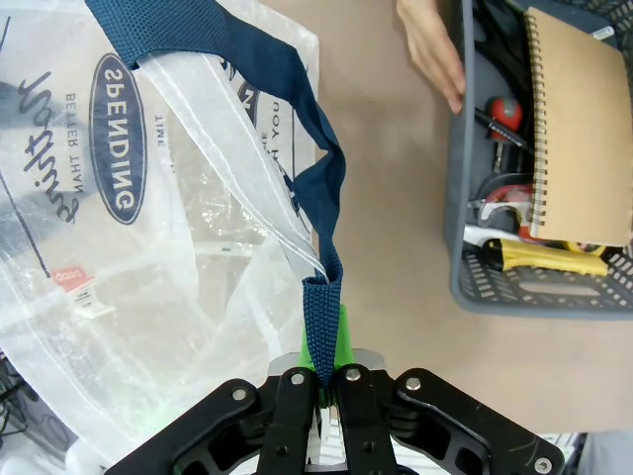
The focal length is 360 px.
the notebook at column 578, row 129 observed depth ... 10.3 inches
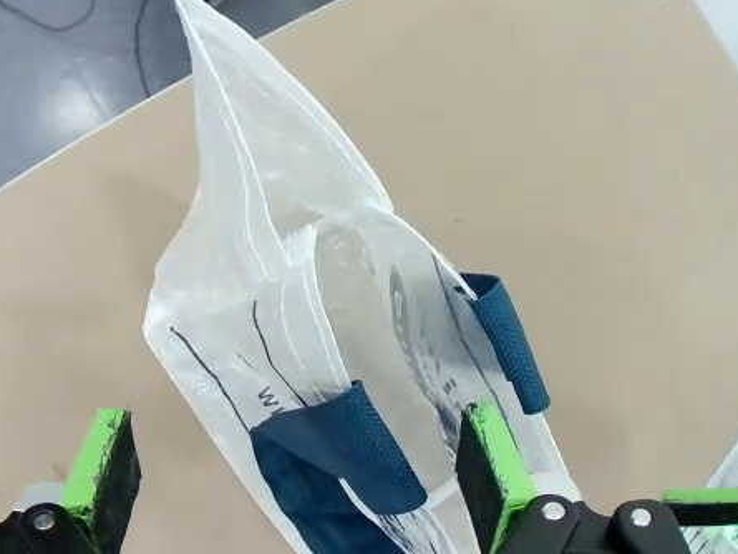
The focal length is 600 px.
point column 616, row 388 observed depth ... 20.0 inches
